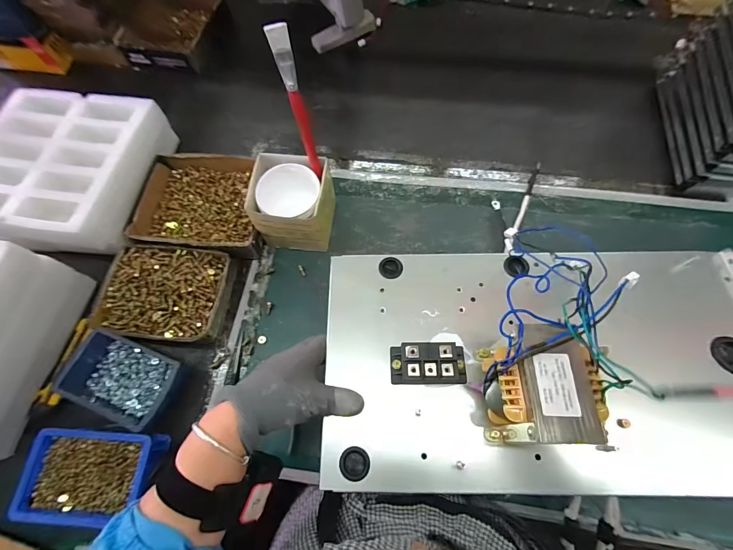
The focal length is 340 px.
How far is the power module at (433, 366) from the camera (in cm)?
36.2
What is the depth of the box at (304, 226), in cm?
53.9
